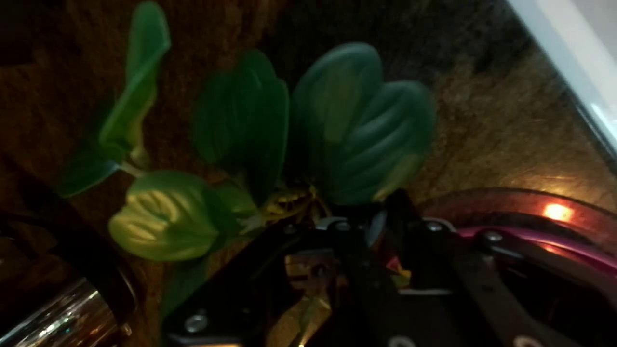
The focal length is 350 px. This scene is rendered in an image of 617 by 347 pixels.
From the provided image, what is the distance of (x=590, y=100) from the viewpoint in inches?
6.48

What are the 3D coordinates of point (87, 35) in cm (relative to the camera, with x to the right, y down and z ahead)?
(-20.1, -12.6, 32.0)

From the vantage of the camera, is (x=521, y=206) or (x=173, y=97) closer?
(x=521, y=206)

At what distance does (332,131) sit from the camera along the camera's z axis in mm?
137

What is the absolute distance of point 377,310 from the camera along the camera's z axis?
3.08 inches

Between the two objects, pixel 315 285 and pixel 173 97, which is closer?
pixel 315 285

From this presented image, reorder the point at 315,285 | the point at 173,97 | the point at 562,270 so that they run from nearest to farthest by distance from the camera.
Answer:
the point at 562,270 < the point at 315,285 < the point at 173,97

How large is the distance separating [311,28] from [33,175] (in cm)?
52.4

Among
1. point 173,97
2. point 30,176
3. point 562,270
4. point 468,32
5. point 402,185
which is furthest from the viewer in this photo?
point 30,176

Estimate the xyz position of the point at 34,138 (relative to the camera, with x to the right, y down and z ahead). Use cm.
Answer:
(-36.3, -4.8, 46.6)

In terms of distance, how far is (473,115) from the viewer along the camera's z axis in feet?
0.629

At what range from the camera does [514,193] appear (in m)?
0.197

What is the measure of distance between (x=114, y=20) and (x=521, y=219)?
33.4 centimetres

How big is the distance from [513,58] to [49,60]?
1.383 ft

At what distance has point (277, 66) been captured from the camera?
235 millimetres

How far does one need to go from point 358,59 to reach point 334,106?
0.063ft

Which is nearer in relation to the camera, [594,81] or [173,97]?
[594,81]

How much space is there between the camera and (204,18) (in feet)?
0.812

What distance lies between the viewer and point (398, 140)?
0.445 feet

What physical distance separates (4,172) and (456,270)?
2.373 feet

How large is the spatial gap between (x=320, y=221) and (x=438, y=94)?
0.364ft

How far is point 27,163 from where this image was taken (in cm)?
51.5

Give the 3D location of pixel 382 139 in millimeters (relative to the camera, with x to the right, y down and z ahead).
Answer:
(28, -14, 136)
